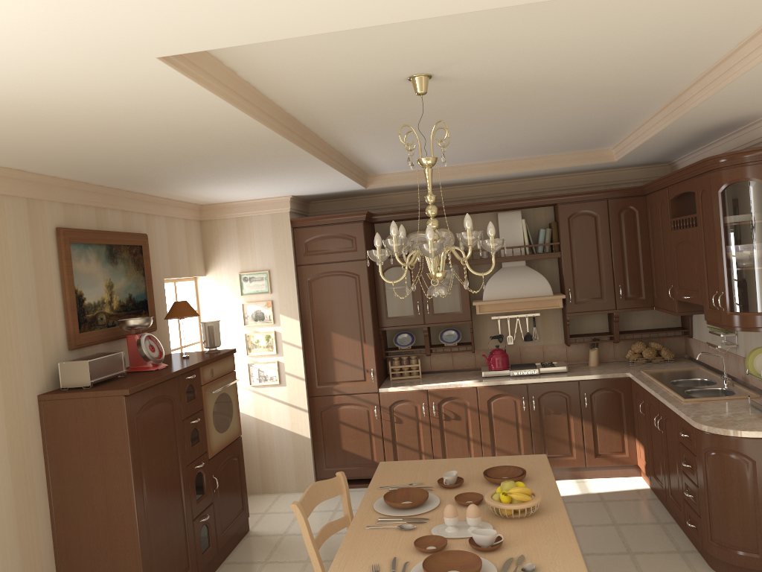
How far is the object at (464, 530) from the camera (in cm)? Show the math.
Edge pixels: (431, 530), (492, 527)
True size ≈ 24.5 cm
Size in pixels = √((492 - 431)² + (530 - 527)²) = 61 px
Focal length ≈ 660 px
Distance = focal length · true size / size in pixels = 660 · 24.5 / 61 = 265.1 cm
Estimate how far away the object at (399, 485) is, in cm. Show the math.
Edge pixels: (379, 487), (424, 484)
True size ≈ 22.1 cm
Size in pixels = √((424 - 379)² + (487 - 484)²) = 45 px
Distance = focal length · true size / size in pixels = 660 · 22.1 / 45 = 324.1 cm
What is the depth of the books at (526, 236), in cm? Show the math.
Edge pixels: (523, 218), (528, 254)
True size ≈ 31.0 cm
Size in pixels = √((528 - 523)² + (254 - 218)²) = 36 px
Distance = focal length · true size / size in pixels = 660 · 31.0 / 36 = 568.3 cm
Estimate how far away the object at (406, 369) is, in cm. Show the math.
Edge pixels: (389, 368), (421, 368)
True size ≈ 28.6 cm
Size in pixels = 421 - 389 = 32 px
Distance = focal length · true size / size in pixels = 660 · 28.6 / 32 = 589.9 cm
